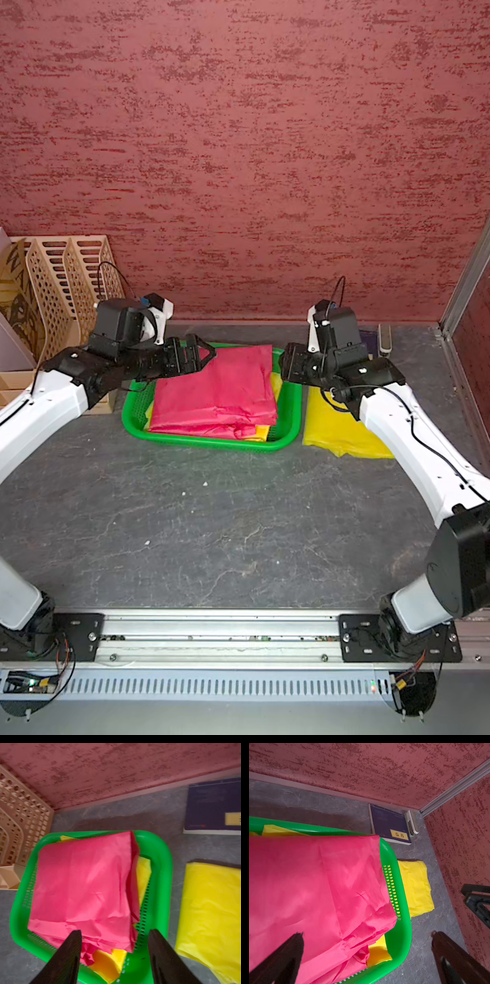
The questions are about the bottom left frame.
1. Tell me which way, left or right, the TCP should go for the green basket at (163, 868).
Right, that's it.
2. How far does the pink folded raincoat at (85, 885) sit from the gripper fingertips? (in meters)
About 0.187 m.
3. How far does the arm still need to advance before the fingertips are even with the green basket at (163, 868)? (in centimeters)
15.0 cm in the pointing direction.
